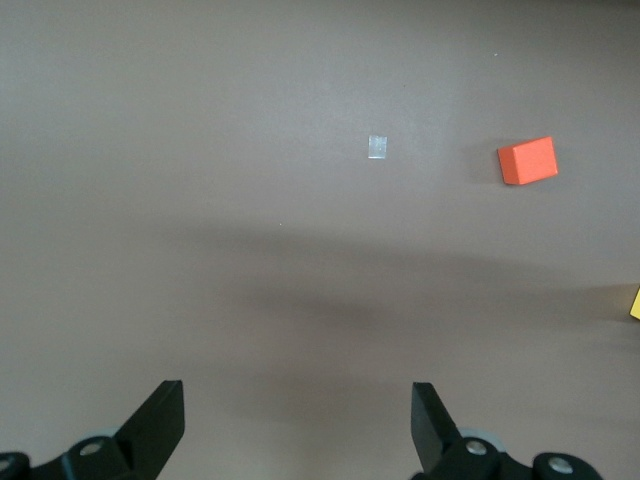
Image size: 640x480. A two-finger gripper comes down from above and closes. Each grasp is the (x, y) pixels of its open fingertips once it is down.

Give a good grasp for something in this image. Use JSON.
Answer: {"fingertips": [[516, 131], [530, 189]]}

